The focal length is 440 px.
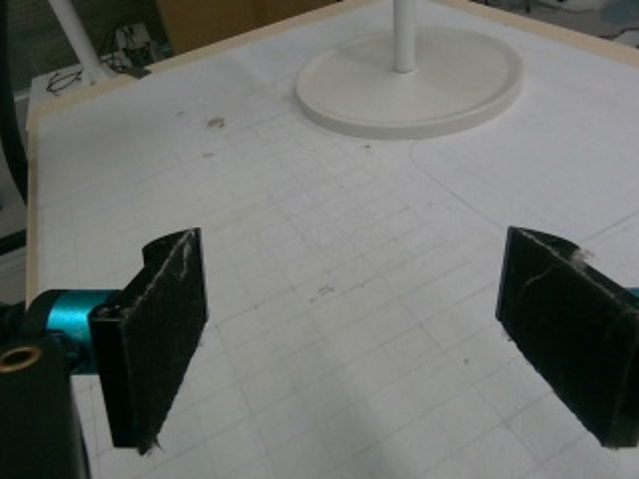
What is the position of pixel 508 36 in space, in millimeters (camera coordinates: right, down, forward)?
(198, -213, 458)

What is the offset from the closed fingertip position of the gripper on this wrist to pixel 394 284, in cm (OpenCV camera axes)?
(3.6, 1.9, 13.4)

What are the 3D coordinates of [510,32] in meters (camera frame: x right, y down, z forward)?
(0.203, -0.221, 0.466)

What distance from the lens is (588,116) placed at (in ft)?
1.105

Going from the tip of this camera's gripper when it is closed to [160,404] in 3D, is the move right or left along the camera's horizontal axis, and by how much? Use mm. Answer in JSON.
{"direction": "left", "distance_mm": 35}

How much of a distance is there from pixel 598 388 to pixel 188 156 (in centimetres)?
36.0

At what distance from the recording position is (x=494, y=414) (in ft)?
0.619

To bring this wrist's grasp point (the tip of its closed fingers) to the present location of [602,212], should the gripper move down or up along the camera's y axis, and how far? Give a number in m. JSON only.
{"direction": "up", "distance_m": 0.023}

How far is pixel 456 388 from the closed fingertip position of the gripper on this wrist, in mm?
120

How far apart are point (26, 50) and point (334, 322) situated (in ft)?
9.427

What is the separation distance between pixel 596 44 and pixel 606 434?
474 mm

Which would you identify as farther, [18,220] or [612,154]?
[18,220]

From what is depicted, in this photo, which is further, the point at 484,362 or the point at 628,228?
the point at 628,228

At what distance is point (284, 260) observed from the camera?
0.890 feet

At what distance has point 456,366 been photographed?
20.6cm

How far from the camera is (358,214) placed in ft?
0.957

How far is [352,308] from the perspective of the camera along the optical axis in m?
0.239

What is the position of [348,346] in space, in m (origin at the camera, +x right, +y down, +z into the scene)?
(0.015, 0.055, 0.222)

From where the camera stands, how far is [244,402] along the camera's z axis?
0.208 metres

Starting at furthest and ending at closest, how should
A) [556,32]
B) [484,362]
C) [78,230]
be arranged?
1. [556,32]
2. [78,230]
3. [484,362]

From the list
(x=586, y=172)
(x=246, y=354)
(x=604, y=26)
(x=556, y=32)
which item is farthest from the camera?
(x=604, y=26)

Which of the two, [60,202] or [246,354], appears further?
[60,202]

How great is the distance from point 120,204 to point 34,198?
0.303 ft

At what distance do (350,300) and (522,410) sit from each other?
97 millimetres

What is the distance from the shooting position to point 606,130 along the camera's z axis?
0.320 meters

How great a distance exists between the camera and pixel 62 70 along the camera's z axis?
87.72 inches

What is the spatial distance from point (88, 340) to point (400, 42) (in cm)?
38.9
